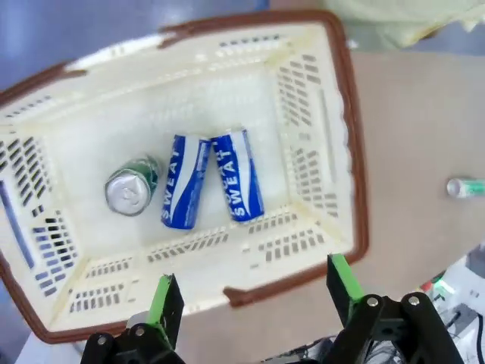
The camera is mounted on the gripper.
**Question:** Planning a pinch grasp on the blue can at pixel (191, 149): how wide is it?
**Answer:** 4.9 centimetres

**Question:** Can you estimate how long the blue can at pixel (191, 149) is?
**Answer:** 12.9 centimetres

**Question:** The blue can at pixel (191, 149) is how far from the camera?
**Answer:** 35.8 centimetres

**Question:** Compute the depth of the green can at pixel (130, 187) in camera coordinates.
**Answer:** 26.9 centimetres

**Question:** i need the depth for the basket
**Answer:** 37.4 centimetres

